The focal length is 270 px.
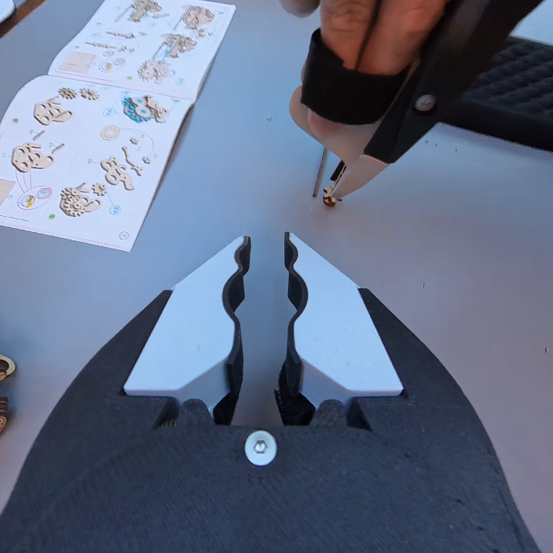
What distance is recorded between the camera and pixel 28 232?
184mm

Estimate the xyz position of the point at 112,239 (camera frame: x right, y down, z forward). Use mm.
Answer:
(-118, -27, 187)

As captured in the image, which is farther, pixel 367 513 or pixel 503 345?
pixel 503 345

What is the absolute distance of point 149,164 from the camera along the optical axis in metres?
0.205

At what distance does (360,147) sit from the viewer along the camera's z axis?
0.136 m

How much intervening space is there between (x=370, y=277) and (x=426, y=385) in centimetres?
12.9

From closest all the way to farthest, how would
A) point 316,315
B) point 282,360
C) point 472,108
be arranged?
point 316,315 < point 282,360 < point 472,108

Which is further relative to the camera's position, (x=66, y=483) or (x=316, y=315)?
(x=316, y=315)

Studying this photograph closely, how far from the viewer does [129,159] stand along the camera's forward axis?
205mm

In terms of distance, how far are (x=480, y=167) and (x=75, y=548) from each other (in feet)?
1.001

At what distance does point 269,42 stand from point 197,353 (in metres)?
0.329

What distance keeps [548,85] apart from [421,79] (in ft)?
0.894

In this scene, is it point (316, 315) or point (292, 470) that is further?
point (316, 315)

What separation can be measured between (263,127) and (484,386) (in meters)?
0.249

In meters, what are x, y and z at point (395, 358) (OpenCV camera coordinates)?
(0.031, 0.021, 0.073)

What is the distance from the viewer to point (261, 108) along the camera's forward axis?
9.31 inches

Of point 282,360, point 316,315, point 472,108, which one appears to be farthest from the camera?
point 472,108

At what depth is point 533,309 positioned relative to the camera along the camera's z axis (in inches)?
7.47

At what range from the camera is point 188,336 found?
3.08 inches

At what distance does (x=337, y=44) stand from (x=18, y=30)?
1.201 feet

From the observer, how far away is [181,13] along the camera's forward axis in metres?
0.272

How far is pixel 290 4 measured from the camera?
95 mm

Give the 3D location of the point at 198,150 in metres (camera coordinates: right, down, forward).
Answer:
(-0.066, -0.107, 0.217)
